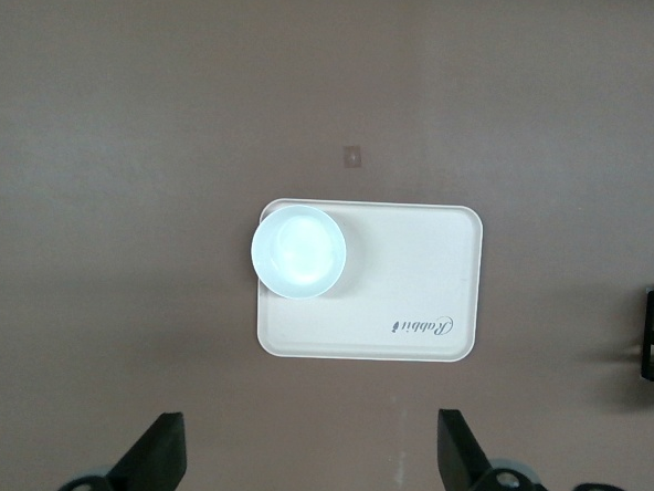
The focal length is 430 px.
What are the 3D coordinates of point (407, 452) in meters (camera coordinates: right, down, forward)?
(0.117, 0.304, 0.613)

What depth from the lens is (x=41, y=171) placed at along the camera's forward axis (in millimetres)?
592

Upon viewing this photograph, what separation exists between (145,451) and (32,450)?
2.173 ft

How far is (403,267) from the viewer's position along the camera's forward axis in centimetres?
59.5

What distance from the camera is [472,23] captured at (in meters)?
0.572

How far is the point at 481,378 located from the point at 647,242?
30.6cm

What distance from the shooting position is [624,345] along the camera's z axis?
60.0 cm

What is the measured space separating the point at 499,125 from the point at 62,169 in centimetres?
59.9

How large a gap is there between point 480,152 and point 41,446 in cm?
75.0

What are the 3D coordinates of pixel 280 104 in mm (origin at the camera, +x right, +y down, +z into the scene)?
(-63, -189, 583)

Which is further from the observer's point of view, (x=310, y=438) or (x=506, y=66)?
(x=310, y=438)

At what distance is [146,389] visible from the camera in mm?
611

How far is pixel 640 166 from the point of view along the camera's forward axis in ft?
1.912

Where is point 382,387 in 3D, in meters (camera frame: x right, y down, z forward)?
(0.080, 0.204, 0.608)

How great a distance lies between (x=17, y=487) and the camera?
24.46 inches

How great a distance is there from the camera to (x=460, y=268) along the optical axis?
59.4 cm

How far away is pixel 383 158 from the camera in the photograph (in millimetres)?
586

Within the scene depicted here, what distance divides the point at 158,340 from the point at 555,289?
567 millimetres

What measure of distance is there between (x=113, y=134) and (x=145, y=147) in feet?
0.151
